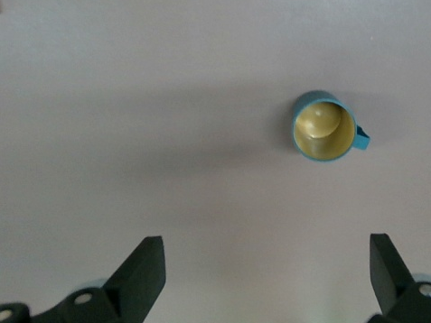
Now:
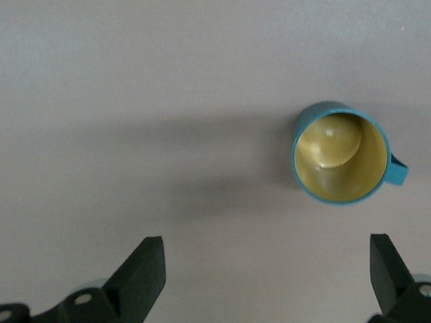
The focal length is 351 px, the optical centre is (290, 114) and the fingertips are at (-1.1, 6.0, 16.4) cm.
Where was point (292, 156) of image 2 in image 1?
[291, 130]
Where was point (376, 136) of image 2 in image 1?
[349, 117]
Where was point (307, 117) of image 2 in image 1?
[302, 103]
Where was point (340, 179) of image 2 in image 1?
[324, 145]
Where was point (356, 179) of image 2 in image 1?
[335, 146]
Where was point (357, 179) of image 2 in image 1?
[336, 146]
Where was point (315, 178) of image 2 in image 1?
[307, 144]
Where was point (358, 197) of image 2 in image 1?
[335, 157]
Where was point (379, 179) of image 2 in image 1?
[349, 145]
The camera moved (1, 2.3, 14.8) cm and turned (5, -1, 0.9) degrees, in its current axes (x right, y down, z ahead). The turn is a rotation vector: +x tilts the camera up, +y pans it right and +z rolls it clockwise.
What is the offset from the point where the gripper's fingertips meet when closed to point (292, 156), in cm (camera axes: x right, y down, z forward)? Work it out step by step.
In image 1: (291, 130)
Lens distortion: small
With the camera's turn undone = (291, 130) rotated by (-5, 1, -0.9) degrees = (298, 161)
Disparity in x = 298 - 292 = 6 px, too small to triangulate
Depth: about 28.5 cm
Right of the camera = (x - centre x) * depth / focal length = (292 - 290) * 28.5 / 351 = 0.2 cm
Down from the camera = (y - centre y) * depth / focal length = (156 - 114) * 28.5 / 351 = 3.4 cm
From the fingertips = (right, down, depth) - fingertips = (0.2, 3.4, 28.5) - (-1.1, 6.0, 16.4) = (1.3, -2.6, 12.1) cm
Between the fingers? no
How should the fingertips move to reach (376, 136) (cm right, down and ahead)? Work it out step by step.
In image 1: (349, 117)
Lens distortion: small
With the camera's turn undone = (349, 117) rotated by (-5, 1, -0.9) degrees = (356, 147)
Disparity in x = 356 - 376 = -20 px
Pixels from centre = 356 - 290 = 66 px
Depth = (focal length * move right - pixels from centre * move ahead) / disparity = (351 * 1 - 66 * 14.8) / (-20) = (351 - 976.8) / (-20) = -625.8 / (-20) = 31.3 cm
Right of the camera = (x - centre x) * depth / focal length = (376 - 290) * 31.3 / 351 = 7.7 cm
Down from the camera = (y - centre y) * depth / focal length = (136 - 114) * 31.3 / 351 = 2.0 cm
From the fingertips = (right, down, depth) - fingertips = (7.7, 2.0, 31.3) - (-1.1, 6.0, 16.4) = (8.8, -4.0, 14.9) cm
Between the fingers? no
